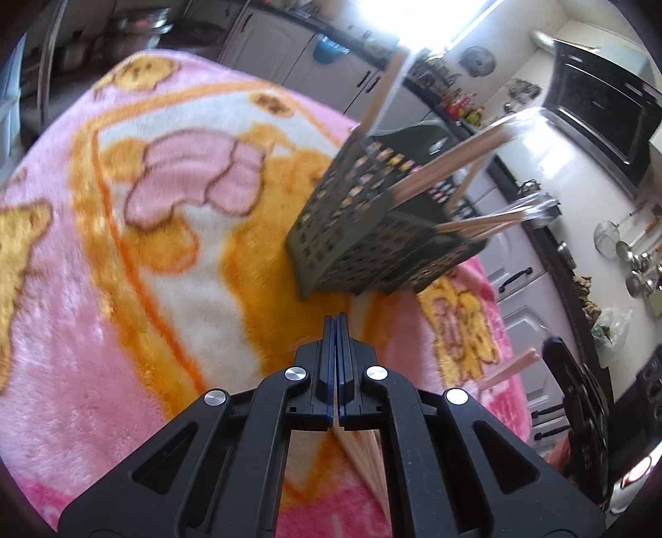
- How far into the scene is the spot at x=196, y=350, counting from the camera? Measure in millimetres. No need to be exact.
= 141
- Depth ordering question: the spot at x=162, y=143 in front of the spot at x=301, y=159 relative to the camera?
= yes
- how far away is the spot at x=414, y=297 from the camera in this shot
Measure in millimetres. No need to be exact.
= 298
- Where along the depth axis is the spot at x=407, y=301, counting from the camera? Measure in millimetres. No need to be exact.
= 286
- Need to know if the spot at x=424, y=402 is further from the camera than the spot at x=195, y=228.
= no
